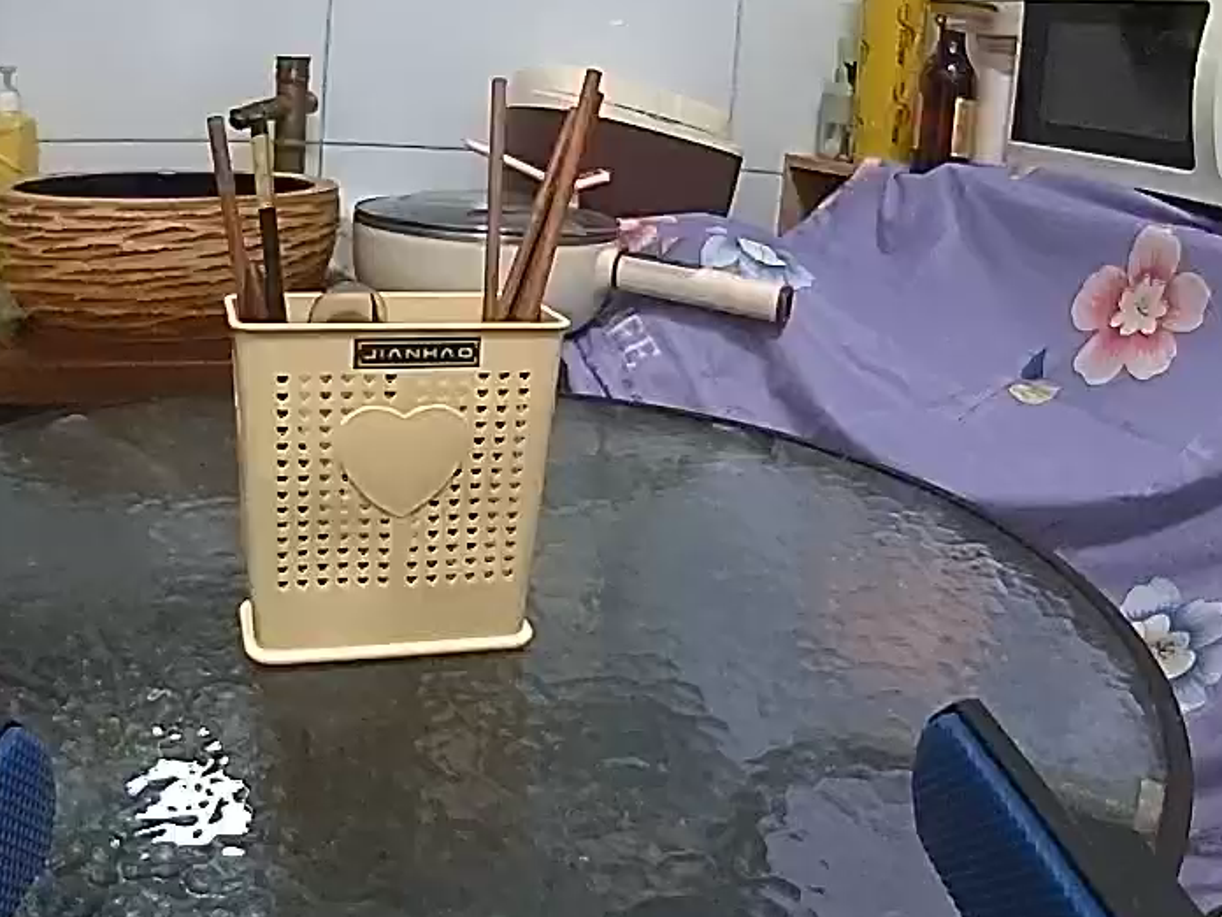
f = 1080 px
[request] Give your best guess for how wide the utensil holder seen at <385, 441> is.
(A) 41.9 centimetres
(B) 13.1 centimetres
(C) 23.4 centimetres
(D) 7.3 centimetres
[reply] (B)
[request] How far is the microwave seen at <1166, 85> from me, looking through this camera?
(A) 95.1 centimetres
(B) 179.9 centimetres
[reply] (A)
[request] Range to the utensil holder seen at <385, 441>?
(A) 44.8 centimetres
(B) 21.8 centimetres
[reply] (A)
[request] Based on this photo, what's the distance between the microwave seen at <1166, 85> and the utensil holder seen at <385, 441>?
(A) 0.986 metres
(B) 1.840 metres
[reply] (A)
